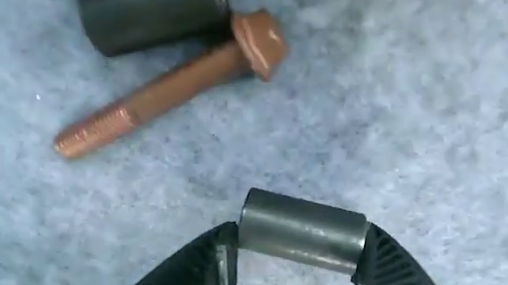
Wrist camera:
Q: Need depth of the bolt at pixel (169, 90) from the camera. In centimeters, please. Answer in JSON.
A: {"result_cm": 11.1}
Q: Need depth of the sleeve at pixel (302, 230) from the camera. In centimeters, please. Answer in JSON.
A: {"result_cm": 11.0}
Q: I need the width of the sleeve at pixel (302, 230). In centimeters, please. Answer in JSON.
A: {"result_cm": 1.7}
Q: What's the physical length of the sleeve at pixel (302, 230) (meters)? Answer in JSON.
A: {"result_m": 0.035}
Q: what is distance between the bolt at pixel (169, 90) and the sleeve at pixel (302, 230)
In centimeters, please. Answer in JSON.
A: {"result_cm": 5.3}
